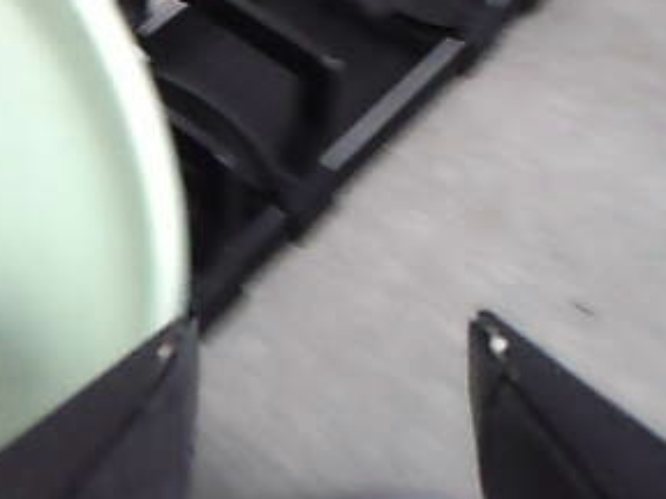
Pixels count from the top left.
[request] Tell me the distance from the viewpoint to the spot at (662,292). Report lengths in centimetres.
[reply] The spot at (662,292) sits about 39.4 cm away.
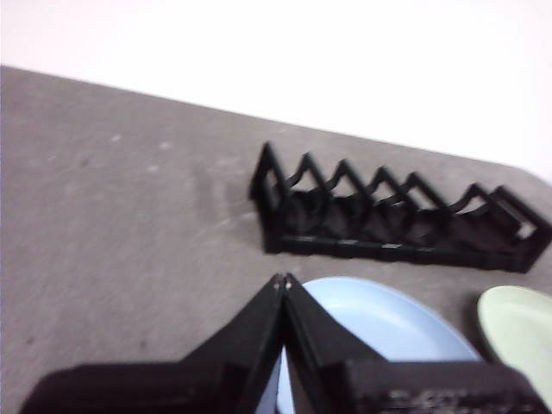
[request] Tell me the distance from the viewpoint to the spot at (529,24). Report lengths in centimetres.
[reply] The spot at (529,24) sits about 82.7 cm away.
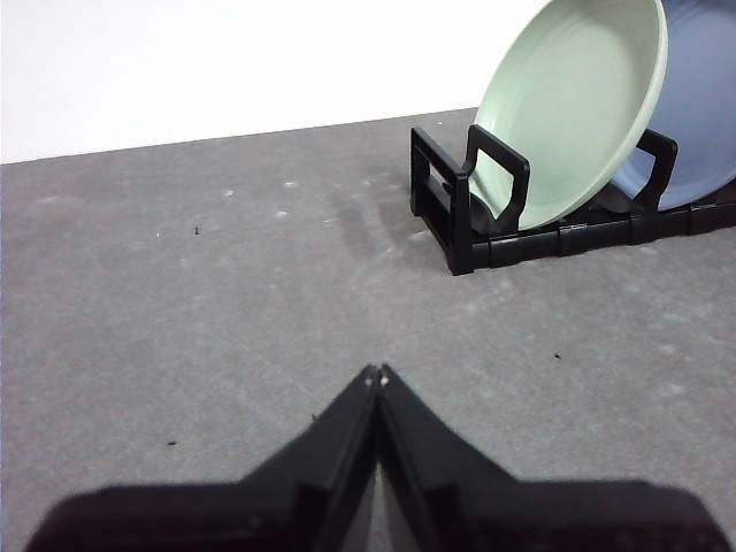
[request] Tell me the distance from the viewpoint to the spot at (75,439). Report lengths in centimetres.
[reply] The spot at (75,439) sits about 26.9 cm away.
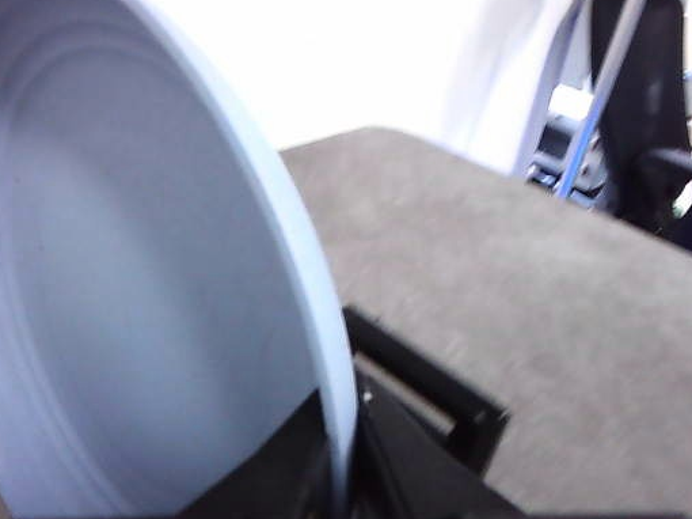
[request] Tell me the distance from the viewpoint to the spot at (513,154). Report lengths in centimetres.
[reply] The spot at (513,154) sits about 138.4 cm away.
